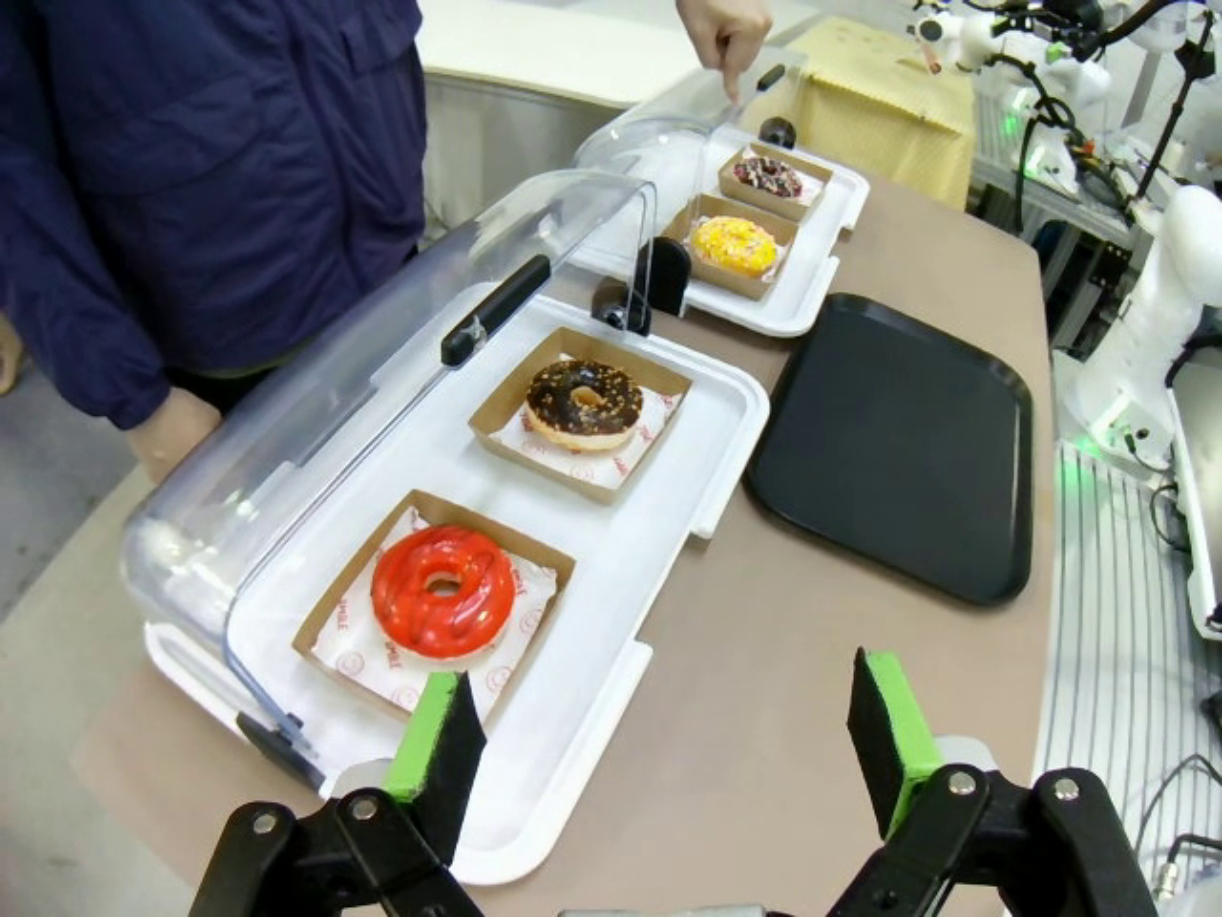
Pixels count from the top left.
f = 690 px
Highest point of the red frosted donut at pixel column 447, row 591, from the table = 0.04 metres
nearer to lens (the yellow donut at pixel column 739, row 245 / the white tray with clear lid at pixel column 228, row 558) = The white tray with clear lid
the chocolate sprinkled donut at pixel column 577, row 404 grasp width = 0.09 metres
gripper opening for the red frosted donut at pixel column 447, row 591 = 0.09 metres
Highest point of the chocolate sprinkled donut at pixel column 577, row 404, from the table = 0.03 metres
